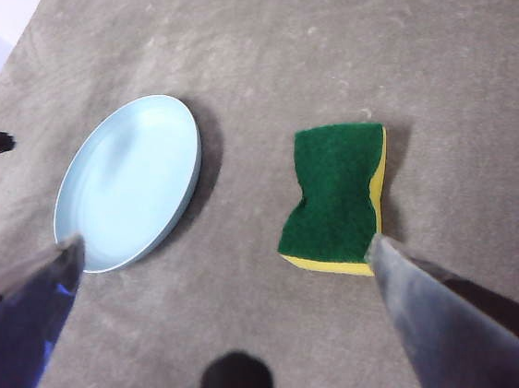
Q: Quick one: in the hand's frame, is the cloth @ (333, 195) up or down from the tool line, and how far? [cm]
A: Shift 4.8 cm down.
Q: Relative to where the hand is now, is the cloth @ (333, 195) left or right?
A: Right, no doubt.
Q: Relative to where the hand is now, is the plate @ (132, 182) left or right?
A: Left, no doubt.
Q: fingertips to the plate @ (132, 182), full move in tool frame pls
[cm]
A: The gripper should go 10.7 cm left, 10.9 cm down and 30.4 cm forward.
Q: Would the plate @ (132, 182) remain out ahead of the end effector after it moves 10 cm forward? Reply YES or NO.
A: YES
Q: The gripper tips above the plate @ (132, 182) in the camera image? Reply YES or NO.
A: NO.
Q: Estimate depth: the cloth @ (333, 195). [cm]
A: It's about 27.9 cm away.
